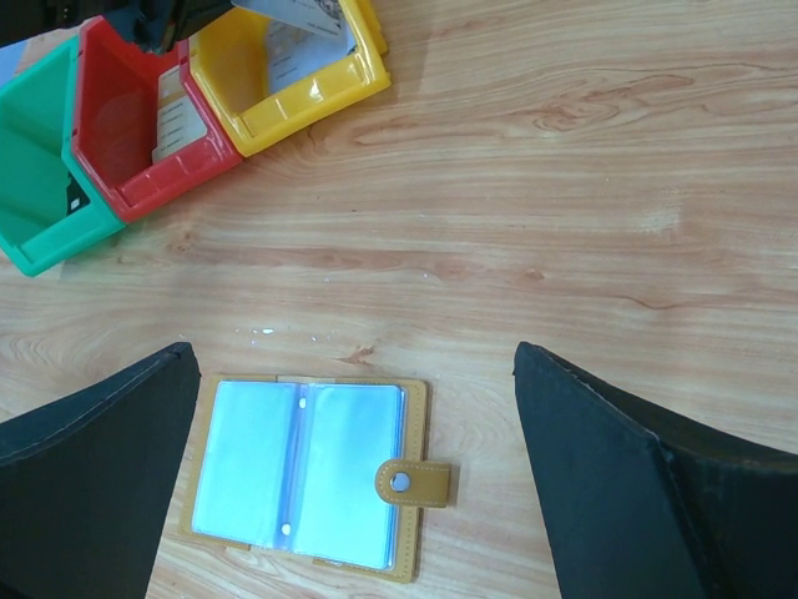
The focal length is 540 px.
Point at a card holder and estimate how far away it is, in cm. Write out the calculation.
Location: (314, 481)
Opposite edges: (306, 560), (330, 380)
Span in the image = √((330 − 306)² + (560 − 380)²) = 182 px
Physical span ≈ 9.9 cm
Distance = focal length × physical span ÷ span in the image = 540 × 9.9 ÷ 182 = 29.4 cm
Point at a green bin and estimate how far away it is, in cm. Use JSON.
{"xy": [39, 233], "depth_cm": 45.4}
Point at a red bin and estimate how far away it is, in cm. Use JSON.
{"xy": [137, 181], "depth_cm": 41.2}
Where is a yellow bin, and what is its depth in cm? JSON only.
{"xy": [262, 117], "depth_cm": 37.2}
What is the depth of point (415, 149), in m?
0.356
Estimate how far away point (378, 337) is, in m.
0.323
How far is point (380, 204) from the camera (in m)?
0.354
